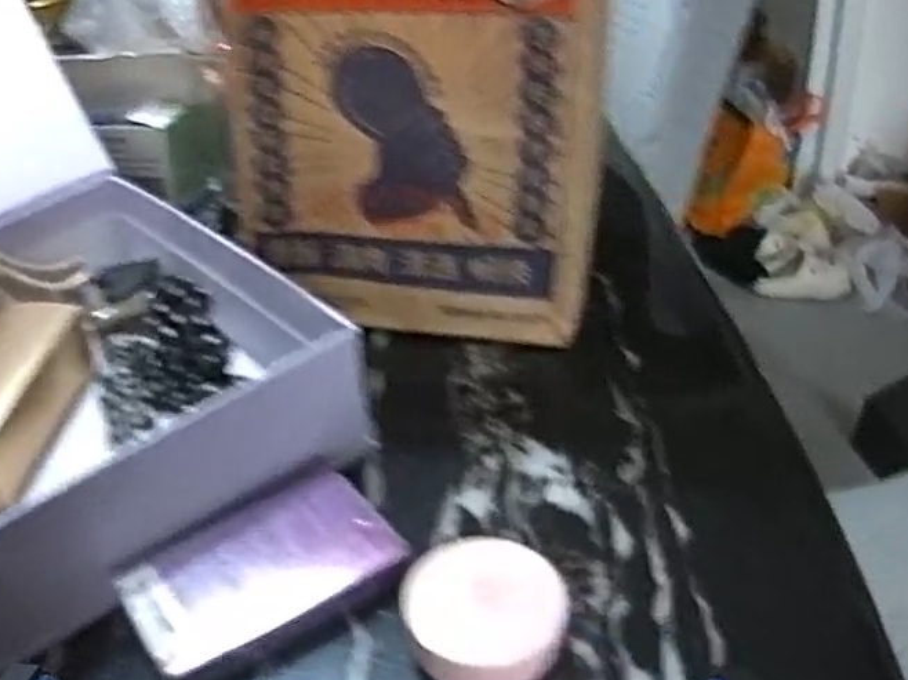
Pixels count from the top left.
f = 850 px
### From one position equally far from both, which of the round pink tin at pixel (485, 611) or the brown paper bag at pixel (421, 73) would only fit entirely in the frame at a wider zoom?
the brown paper bag

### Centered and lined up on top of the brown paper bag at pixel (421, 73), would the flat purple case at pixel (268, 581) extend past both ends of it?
no

